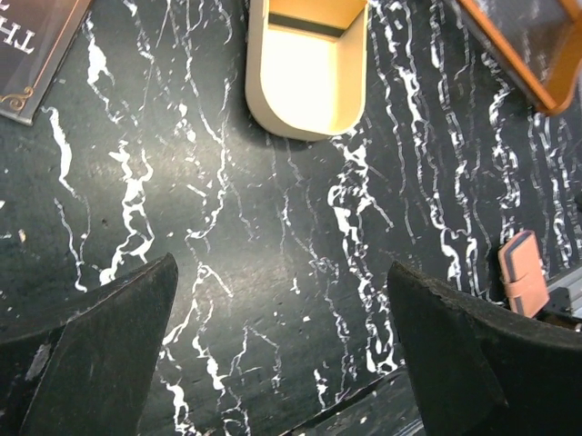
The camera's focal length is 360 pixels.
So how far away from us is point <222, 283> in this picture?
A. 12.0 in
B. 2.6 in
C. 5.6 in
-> A
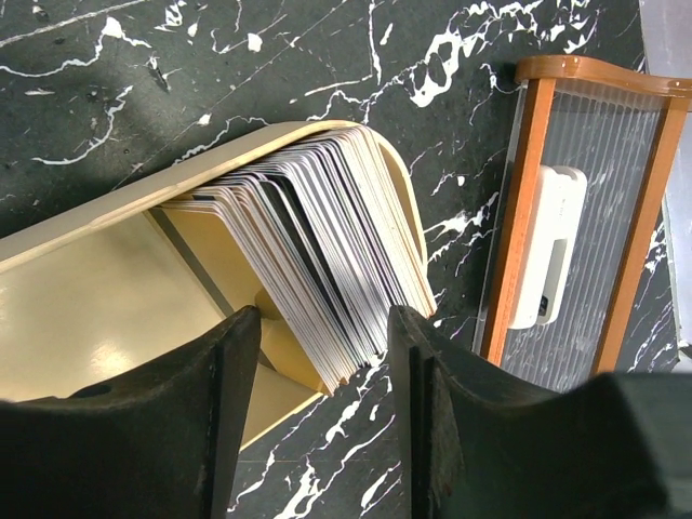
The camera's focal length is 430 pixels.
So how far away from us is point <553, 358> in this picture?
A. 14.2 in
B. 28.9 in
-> A
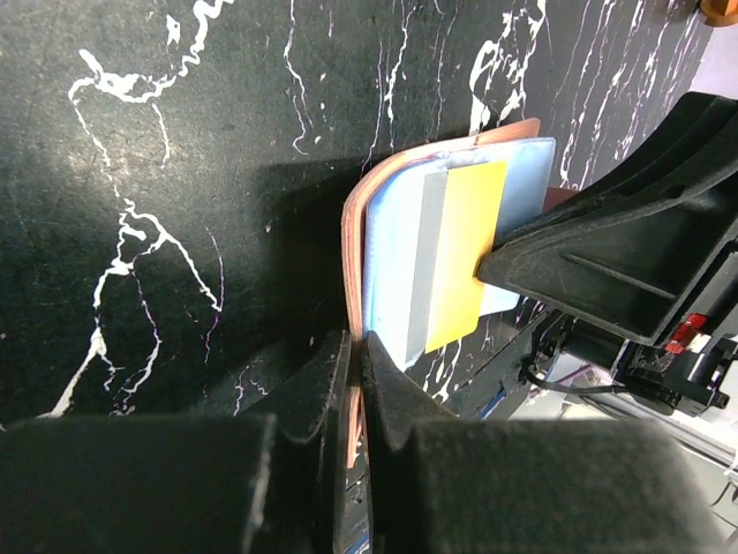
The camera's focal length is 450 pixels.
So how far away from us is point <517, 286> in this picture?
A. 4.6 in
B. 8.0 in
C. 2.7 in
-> B
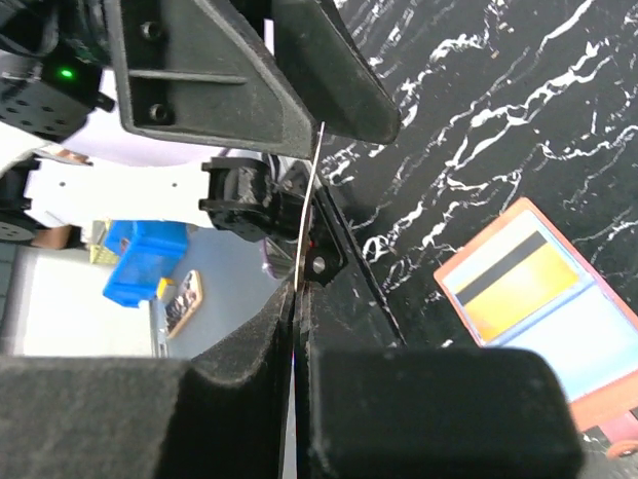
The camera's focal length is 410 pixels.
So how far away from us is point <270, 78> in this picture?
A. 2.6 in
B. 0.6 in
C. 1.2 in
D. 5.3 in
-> D
